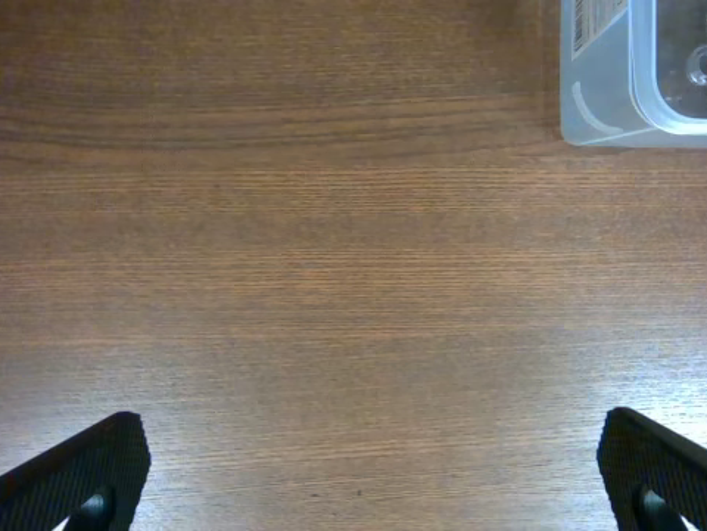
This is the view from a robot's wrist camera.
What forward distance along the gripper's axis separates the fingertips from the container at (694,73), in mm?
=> approx. 222 millimeters
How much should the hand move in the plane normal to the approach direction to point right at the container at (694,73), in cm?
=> right: 18.2 centimeters, then up: 5.3 centimeters
